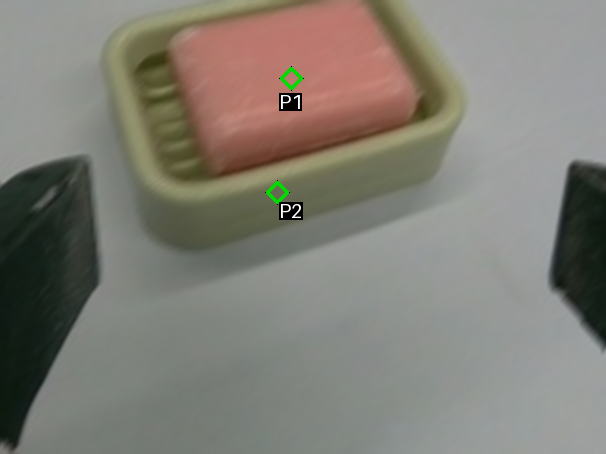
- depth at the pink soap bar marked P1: 7.6 inches
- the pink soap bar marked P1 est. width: 2.9 inches
